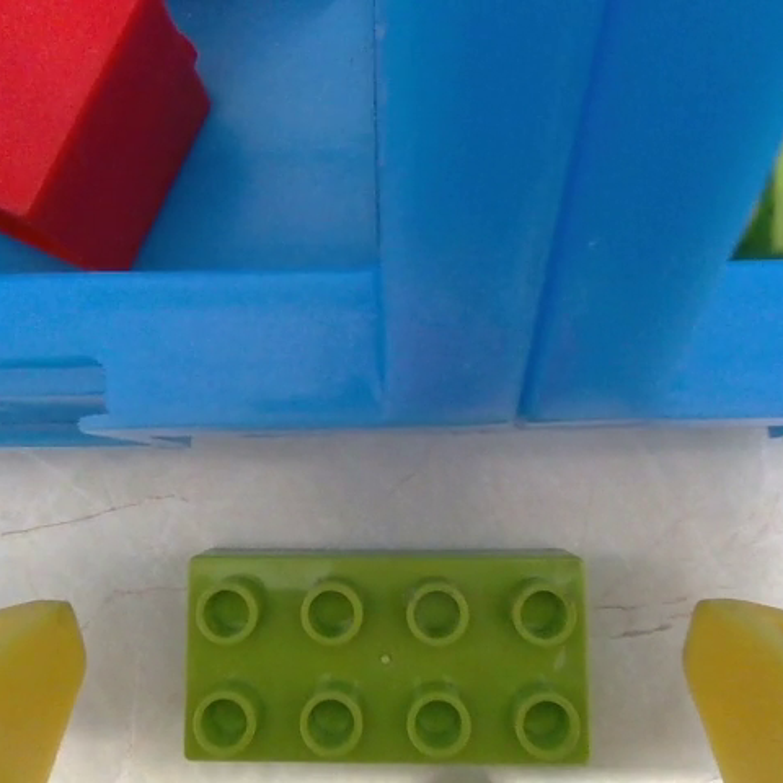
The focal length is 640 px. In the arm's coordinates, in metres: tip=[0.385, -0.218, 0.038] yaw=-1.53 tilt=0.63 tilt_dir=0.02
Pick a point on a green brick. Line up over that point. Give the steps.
Green brick: pixel (387, 654)
Where the gripper would land: (381, 625)
Offset right in the image: about 0.001 m
Offset up in the image: about -0.004 m
Image right, in the arm's axes = (cos(yaw), sin(yaw)) = (cos(-1.53), sin(-1.53)) = (0.041, -0.999)
Image up, in the arm's axes = (-sin(yaw), cos(yaw)) = (0.999, 0.041)
Move = offset right * image right + offset up * image up = 0.001 * (0.041, -0.999) + (-0.004) * (0.999, 0.041) = (-0.004, -0.001) m
Goal = tip + move = (0.385, -0.218) + (-0.004, -0.001) = (0.381, -0.219) m
Distance to move = sqrt((-0.004)^2 + (-0.001)^2) = 0.004 m
Lined up before moving (within 0.02 m)? 0.004 < 0.02, so yes
